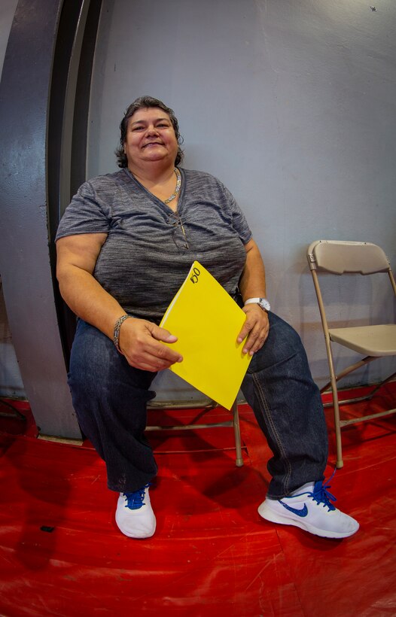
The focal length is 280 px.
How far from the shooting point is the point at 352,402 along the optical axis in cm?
167

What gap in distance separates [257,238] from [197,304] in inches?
37.2

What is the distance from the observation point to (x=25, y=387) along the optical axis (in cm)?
138

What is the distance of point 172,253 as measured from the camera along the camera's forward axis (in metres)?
0.98

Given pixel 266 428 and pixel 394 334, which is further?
pixel 394 334

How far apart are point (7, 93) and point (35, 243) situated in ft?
2.17

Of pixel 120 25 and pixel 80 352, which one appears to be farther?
pixel 120 25

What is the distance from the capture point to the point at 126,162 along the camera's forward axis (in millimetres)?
1280

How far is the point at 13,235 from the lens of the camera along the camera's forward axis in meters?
1.23

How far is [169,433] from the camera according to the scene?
4.76 feet

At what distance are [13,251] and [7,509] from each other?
101 centimetres

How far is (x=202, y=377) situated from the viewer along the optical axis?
2.74 ft

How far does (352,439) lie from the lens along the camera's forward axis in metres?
1.38

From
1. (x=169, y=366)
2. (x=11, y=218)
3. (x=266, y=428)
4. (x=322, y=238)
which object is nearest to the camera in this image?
(x=169, y=366)

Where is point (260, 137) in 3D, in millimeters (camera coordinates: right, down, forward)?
(342, -931, 1534)

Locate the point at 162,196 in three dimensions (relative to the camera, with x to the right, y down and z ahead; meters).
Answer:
(-0.14, -0.44, 1.11)

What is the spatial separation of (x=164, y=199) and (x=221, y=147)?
0.65m

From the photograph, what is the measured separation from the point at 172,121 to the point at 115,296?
788mm

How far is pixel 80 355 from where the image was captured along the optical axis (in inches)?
34.4

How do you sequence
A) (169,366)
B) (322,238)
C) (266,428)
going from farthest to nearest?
(322,238) → (266,428) → (169,366)

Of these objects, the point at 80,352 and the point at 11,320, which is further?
the point at 11,320

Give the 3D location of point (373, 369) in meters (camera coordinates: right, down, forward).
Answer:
(1.16, 0.41, 1.87)

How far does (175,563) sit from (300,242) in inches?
61.2
